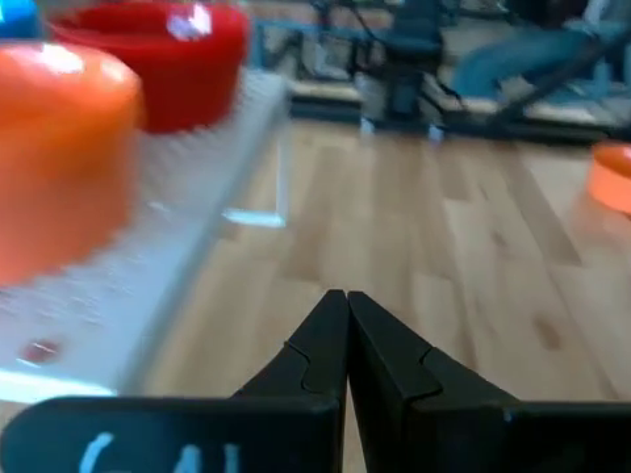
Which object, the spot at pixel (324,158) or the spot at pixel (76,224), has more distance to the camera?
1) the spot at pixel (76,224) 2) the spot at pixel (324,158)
2)
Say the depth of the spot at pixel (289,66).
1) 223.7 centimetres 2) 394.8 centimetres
1)
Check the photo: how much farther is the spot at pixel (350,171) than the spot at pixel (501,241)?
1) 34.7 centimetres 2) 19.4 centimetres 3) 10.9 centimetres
3)
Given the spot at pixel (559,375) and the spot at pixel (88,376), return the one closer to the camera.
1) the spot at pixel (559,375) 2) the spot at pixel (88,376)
2)
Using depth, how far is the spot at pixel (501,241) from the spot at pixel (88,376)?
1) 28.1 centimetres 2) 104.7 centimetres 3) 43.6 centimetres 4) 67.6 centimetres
3)
